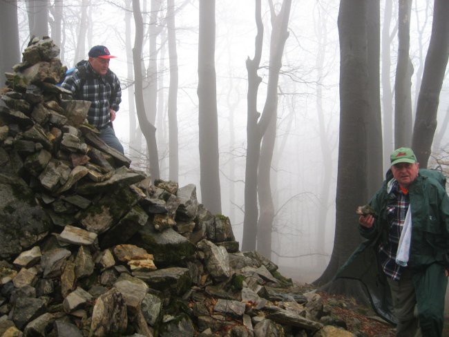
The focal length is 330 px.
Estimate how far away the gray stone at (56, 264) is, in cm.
320.1
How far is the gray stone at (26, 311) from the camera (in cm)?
278.7
